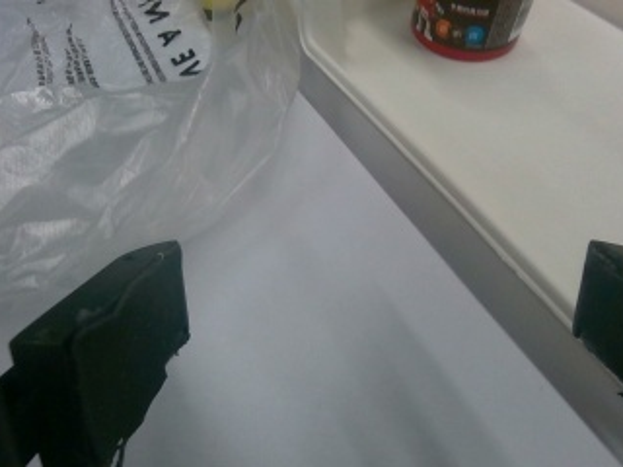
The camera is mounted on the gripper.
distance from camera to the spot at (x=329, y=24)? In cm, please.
Around 21.1 cm.
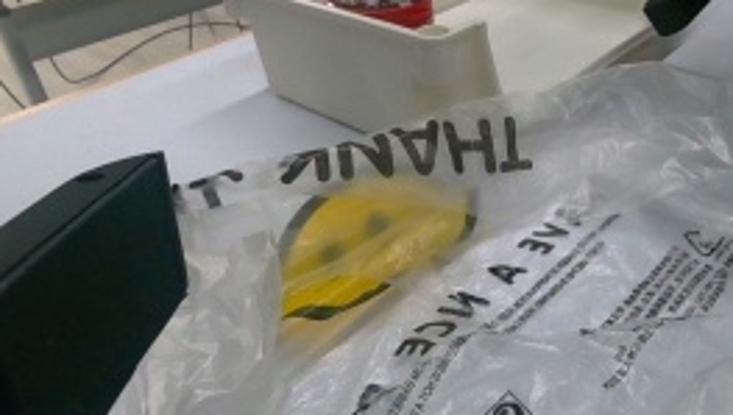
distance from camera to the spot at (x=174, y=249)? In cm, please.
Around 9.8 cm.
